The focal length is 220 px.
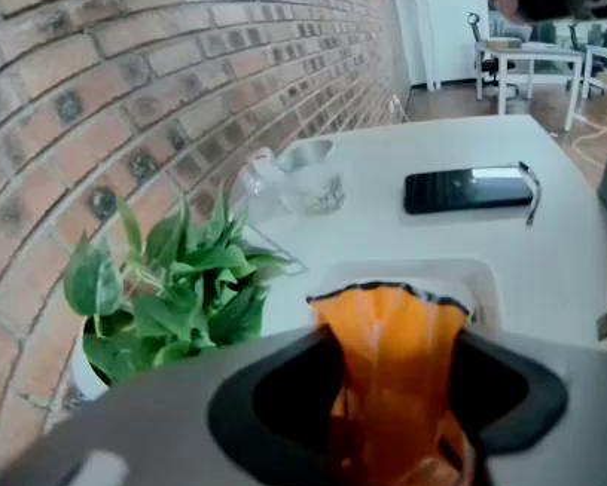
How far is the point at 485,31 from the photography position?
1414 millimetres

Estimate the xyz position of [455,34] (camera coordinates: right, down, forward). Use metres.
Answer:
(1.773, -2.731, 1.708)

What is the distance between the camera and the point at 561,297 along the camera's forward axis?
4.19 inches

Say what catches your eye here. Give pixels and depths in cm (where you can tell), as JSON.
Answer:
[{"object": "tissue", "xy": [381, 352]}, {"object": "table", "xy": [548, 272], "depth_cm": 12.4}]

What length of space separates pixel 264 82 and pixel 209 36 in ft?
0.57

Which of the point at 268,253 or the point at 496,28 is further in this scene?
the point at 496,28

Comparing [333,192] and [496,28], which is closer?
[333,192]

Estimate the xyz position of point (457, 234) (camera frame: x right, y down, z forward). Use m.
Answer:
(0.160, -0.007, 0.199)

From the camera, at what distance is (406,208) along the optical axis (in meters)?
0.25

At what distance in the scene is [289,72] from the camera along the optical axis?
0.55 meters

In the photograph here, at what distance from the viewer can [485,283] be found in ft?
0.50

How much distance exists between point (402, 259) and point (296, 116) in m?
0.56

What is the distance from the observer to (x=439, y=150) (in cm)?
30.6

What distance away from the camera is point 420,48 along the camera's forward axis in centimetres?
207.2

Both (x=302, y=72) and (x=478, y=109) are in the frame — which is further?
(x=478, y=109)

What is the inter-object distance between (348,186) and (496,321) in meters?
0.27

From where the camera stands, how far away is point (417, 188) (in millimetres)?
260

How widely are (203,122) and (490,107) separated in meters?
2.71
